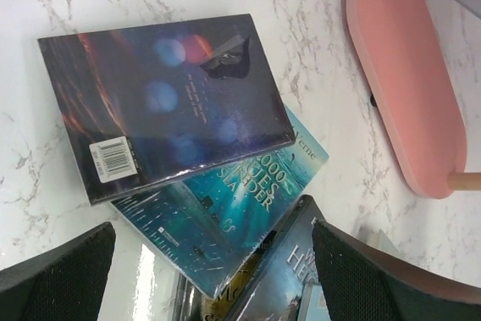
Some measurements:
Suppose a toy car drives from the dark blue book seen at x=168, y=102 straight to the photo's right side. Does it have to cross the middle of the photo?
=> yes
Is the right half of the image free of the dark blue book seen at x=168, y=102?
=> yes
